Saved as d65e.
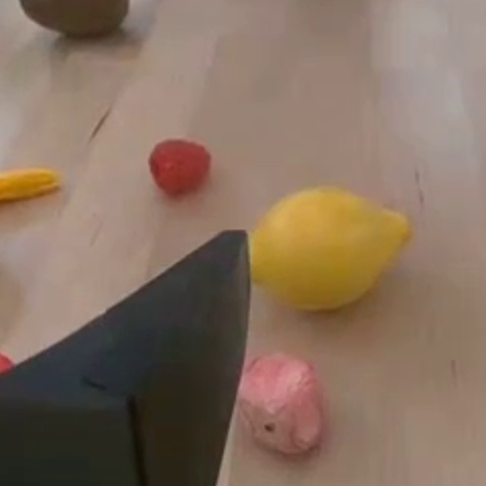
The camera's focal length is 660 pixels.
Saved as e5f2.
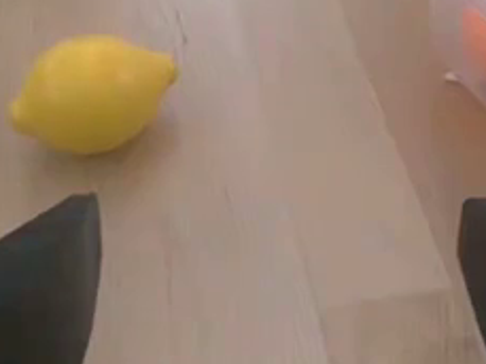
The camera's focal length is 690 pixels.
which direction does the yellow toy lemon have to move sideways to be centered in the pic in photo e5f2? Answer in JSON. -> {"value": "right"}
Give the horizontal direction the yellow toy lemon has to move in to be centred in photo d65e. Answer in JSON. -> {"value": "left"}
